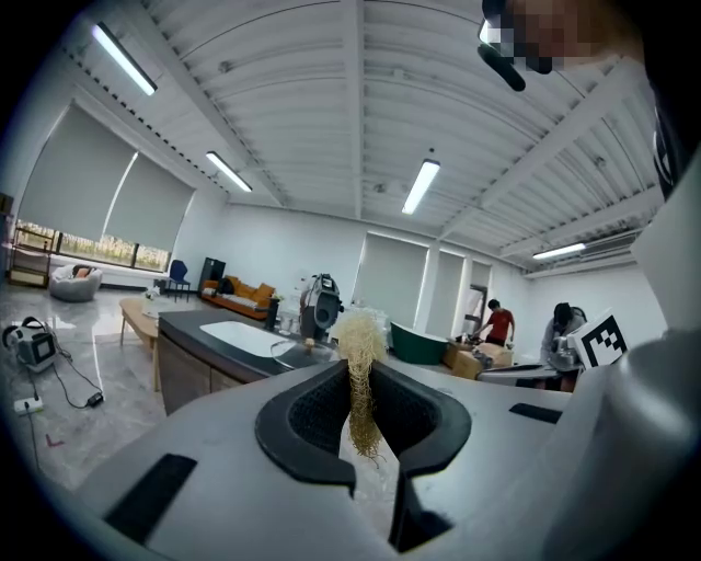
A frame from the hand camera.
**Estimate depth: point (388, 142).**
Its depth is about 1.67 m.

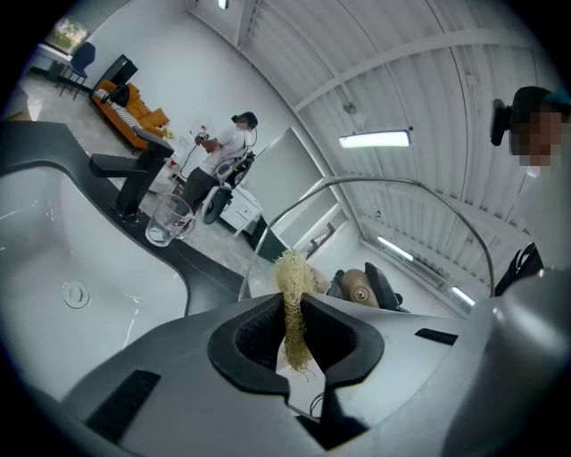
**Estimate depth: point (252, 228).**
Its depth is about 2.95 m.

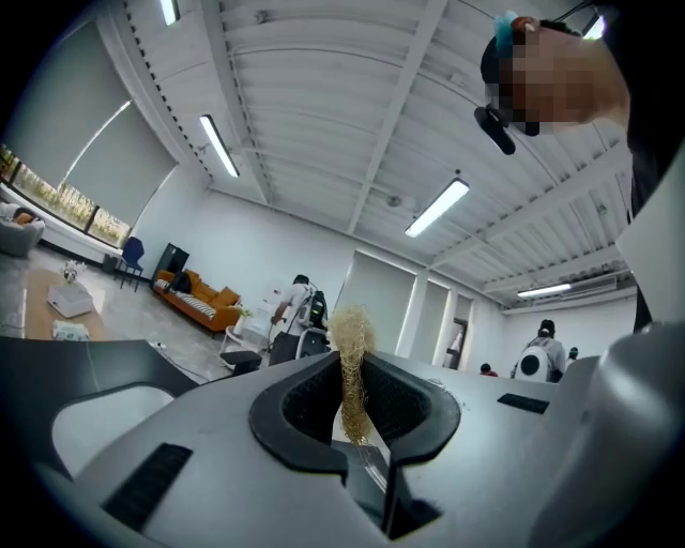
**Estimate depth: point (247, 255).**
Its depth is about 2.95 m.

